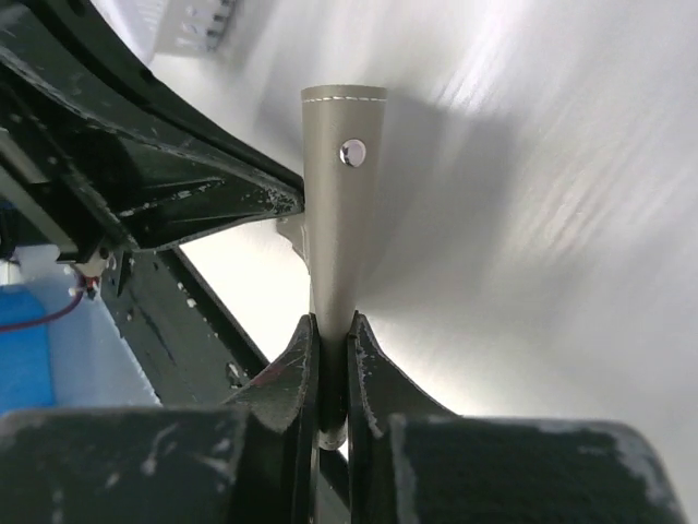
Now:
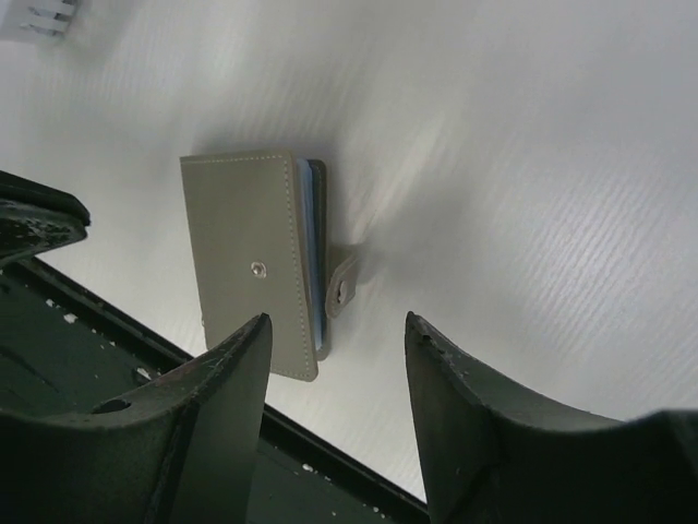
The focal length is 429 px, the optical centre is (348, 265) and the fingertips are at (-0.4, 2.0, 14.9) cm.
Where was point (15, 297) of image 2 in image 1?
[160, 275]
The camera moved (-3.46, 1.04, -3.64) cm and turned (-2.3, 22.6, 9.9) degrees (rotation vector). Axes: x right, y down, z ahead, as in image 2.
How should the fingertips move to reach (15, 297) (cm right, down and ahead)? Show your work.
Same point in image 1: (160, 275)
Lens distortion: small
With the camera's turn undone = (160, 275) rotated by (2.3, -22.6, -9.9) degrees = (-93, 318)
Shift in x = -93 - 15 = -108 px
Pixels from centre = -93 - 348 = -441 px
Depth = (focal length · move right - pixels from centre · move ahead) / shift = (429 · (-3.46) - (-441) · (-3.64)) / (-108) = (-1484.34 - 1605.24) / (-108) = -3089.58 / (-108) = 28.6 cm
Right of the camera ≈ -22.6 cm
Down from the camera ≈ 2.1 cm
From the fingertips = (right, down, depth) - fingertips = (-22.6, 2.1, 28.6) - (-0.4, 2.0, 14.9) = (-22.2, 0.1, 13.7) cm
Would closing now pinch that exact spot? no
